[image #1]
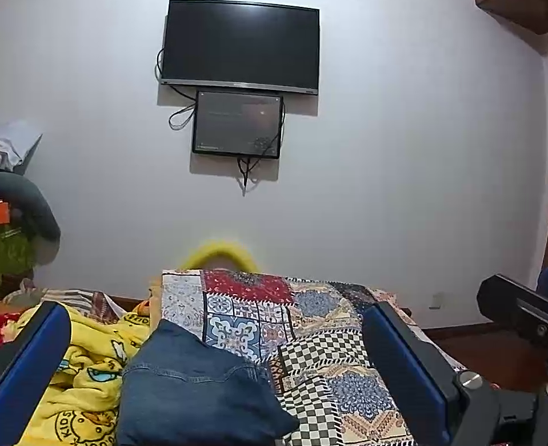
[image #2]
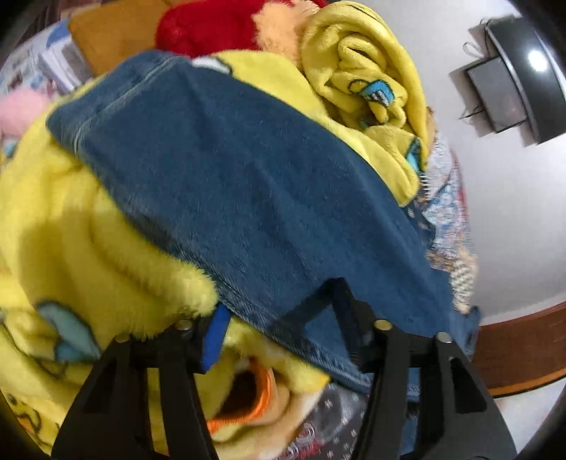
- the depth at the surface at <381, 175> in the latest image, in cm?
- 19 cm.
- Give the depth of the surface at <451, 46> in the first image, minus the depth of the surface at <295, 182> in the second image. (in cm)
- 149 cm.
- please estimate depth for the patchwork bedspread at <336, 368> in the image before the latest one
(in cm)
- 62 cm.
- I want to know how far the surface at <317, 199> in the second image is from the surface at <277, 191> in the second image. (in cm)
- 3 cm.
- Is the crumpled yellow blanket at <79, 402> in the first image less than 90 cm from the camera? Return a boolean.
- True
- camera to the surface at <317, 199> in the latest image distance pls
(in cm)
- 13 cm.
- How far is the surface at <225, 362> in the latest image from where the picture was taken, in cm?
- 9 cm.
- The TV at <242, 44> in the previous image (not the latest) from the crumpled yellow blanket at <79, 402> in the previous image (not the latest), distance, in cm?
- 148 cm.
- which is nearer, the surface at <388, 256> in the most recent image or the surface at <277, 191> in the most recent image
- The surface at <277, 191> in the most recent image.
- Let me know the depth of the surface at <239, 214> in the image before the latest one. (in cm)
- 162 cm.
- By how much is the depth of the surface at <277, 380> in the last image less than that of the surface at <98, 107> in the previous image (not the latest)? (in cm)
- 134 cm.
